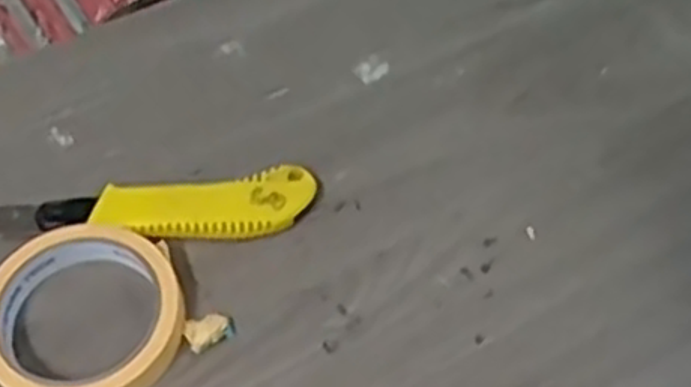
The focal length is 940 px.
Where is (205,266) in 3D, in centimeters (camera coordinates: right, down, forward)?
(-7.6, 4.0, 51.6)

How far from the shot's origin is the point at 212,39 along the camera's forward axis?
0.589m

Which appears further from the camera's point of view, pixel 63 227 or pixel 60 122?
pixel 60 122

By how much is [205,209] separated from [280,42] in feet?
0.439

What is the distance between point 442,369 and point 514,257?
78mm

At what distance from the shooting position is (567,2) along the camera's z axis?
599 millimetres

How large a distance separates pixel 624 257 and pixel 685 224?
4.4cm

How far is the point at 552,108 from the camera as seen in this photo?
0.568 m

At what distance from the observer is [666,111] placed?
559 millimetres

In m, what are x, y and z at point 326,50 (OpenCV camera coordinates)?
(-0.011, -0.089, 0.592)

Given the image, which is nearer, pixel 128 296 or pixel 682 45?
pixel 128 296

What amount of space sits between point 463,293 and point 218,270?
13.2 cm

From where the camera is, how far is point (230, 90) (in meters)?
0.582

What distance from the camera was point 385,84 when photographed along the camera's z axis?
22.77 inches

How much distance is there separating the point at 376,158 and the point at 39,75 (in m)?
0.209

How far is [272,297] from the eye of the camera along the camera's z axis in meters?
0.500

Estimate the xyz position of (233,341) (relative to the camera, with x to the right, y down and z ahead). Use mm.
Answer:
(-57, 76, 485)

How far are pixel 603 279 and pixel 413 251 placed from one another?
0.346 feet

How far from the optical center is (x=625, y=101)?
0.564m

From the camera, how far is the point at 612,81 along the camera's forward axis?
1.876 ft
